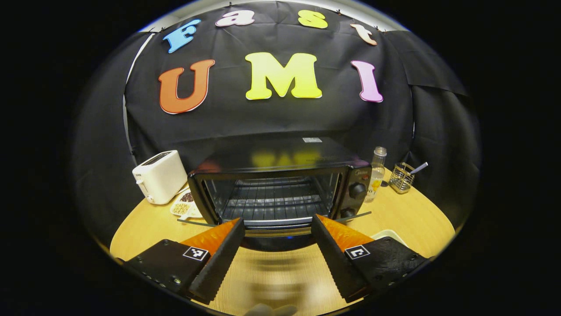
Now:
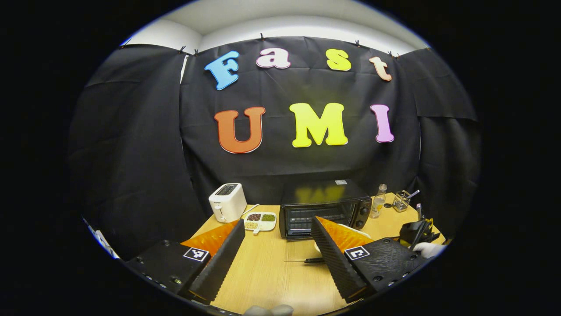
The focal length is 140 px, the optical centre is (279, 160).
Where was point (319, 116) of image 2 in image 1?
[283, 65]
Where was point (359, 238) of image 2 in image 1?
on the gripper
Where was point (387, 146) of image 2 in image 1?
[374, 107]
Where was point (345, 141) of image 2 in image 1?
[319, 94]
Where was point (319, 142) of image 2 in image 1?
[282, 93]
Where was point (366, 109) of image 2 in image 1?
[345, 63]
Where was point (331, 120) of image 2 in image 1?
[299, 69]
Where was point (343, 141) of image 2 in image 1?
[316, 94]
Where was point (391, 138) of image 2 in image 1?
[379, 98]
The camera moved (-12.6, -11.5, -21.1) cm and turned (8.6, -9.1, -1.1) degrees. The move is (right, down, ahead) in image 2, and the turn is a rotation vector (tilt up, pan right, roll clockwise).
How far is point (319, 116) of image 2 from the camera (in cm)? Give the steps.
In image 1: (283, 65)
Lens distortion: too large to triangulate
Estimated depth ≈ 76.9 cm
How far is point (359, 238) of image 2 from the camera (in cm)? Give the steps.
In image 1: it moves with the camera, so can't triangulate
Estimated depth ≈ 8.5 cm
